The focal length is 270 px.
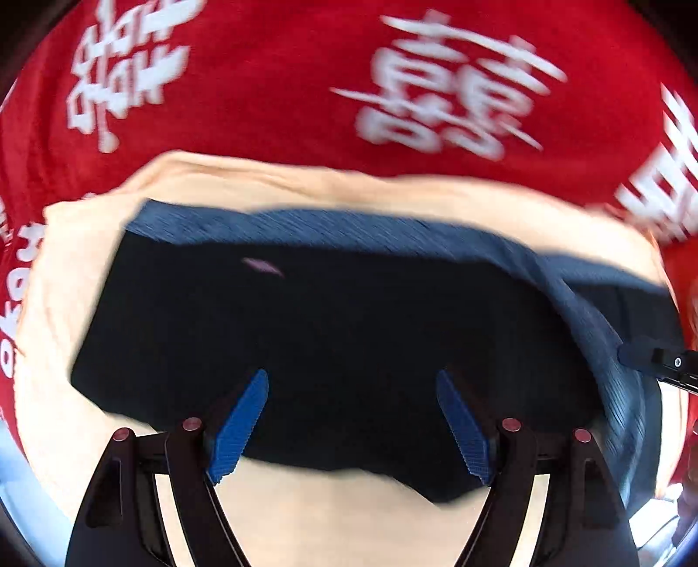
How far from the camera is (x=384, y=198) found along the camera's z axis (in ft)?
0.800

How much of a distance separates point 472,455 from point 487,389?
12.3cm

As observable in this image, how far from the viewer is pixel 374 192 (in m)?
0.244

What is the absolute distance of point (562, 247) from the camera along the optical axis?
230 millimetres

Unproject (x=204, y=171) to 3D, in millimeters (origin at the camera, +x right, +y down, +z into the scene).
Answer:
(-154, -129, 233)

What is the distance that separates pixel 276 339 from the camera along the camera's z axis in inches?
7.35

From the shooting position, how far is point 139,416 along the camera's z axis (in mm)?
154

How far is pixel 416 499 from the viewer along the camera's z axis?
15.3cm

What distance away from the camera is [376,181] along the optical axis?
0.794 ft

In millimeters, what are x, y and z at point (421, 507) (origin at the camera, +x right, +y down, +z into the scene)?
(55, 163, 150)

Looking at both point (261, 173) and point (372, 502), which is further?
point (261, 173)

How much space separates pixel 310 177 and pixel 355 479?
0.870 ft

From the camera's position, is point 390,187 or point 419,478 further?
point 390,187

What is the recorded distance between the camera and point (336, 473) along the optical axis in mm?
163

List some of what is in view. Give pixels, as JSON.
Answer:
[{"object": "blue patterned waistband", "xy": [331, 227]}, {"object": "peach cloth", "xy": [78, 279]}, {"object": "red cover", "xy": [270, 87]}]

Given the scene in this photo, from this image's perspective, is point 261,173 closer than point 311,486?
No

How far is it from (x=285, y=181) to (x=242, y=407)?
220 mm

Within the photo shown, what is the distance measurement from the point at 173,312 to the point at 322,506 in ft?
0.637
